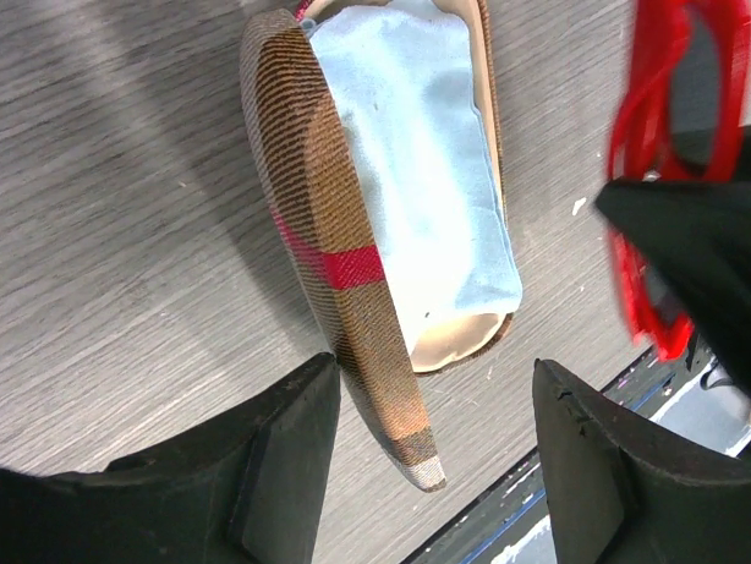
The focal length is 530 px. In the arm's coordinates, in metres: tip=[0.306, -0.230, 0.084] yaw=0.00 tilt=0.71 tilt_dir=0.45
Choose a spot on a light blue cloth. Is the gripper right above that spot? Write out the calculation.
Light blue cloth: at (394, 49)
Going straight down, the gripper lands at: (321, 264)
Gap right in the image: about 0.026 m
Gap up in the image: about 0.072 m
Image right, in the arm's axes = (cos(yaw), sin(yaw)) = (cos(0.00), sin(0.00)) = (1.000, 0.000)
Image up, in the arm's axes = (-sin(yaw), cos(yaw)) = (0.000, 1.000)
Move = gap right * image right + gap up * image up = 0.026 * (1.000, 0.000) + 0.072 * (0.000, 1.000) = (0.026, 0.072) m
New position = tip + move = (0.306, -0.230) + (0.026, 0.072) = (0.332, -0.158) m
Distance to move = sqrt(0.026^2 + 0.072^2) = 0.077 m
Lined up (within 0.02 m)? 0.077 >= 0.02, so no
